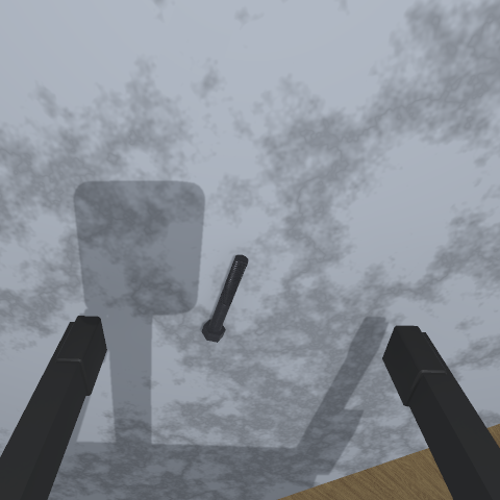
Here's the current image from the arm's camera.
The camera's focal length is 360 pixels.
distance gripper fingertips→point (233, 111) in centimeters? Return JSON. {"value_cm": 7.5}
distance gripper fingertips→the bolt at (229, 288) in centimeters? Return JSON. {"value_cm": 1.9}
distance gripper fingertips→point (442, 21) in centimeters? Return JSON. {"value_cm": 10.6}
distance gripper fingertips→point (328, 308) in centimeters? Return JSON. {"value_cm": 3.7}
